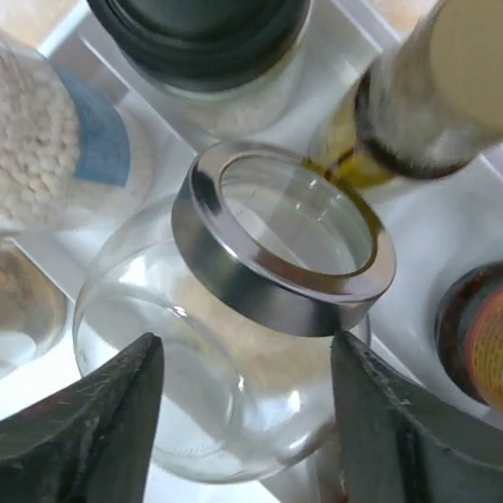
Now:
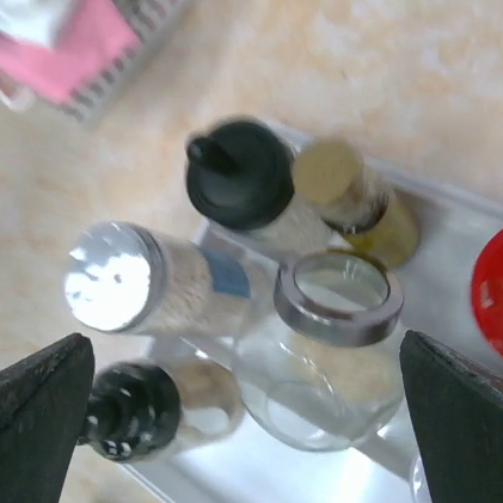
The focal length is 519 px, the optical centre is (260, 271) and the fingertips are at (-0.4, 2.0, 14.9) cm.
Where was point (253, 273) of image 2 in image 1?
[138, 142]
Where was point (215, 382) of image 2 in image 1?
[25, 288]
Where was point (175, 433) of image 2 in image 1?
out of view
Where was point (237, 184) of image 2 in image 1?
out of view
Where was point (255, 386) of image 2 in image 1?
[106, 341]
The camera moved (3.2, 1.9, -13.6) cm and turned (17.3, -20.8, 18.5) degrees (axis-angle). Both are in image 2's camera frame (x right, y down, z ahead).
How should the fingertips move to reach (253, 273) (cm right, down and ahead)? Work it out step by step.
Match in image 1: (138, 142)
Lens distortion: small
Corrected for the turn = (138, 142) rotated by (-17.3, 20.8, -18.5) degrees = (320, 315)
Shift in x = 320 - 253 = 67 px
Pixels from centre = 320 - 260 = 60 px
Depth = (focal length * move right - pixels from centre * move ahead) / shift = (519 * 3.2 - 60 * (-13.6)) / 67 = (1660.8 - (-816)) / 67 = 2476.8 / 67 = 37.0 cm
Right of the camera = (x - centre x) * depth / focal length = (253 - 260) * 37.0 / 519 = -0.5 cm
Down from the camera = (y - centre y) * depth / focal length = (273 - 271) * 37.0 / 519 = 0.1 cm
From the fingertips = (right, down, depth) - fingertips = (-0.5, 0.1, 37.0) - (-0.4, 2.0, 14.9) = (-0.1, -1.9, 22.1) cm
Between the fingers? no
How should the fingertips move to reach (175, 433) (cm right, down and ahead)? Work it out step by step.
Match in image 1: out of view, so can't triangulate
Depth by eye: about 30.2 cm
Right of the camera = (x - centre x) * depth / focal length = (175 - 260) * 30.2 / 519 = -4.9 cm
Down from the camera = (y - centre y) * depth / focal length = (433 - 271) * 30.2 / 519 = 9.4 cm
From the fingertips = (right, down, depth) - fingertips = (-4.9, 9.4, 30.2) - (-0.4, 2.0, 14.9) = (-4.5, 7.4, 15.3) cm
Between the fingers? no
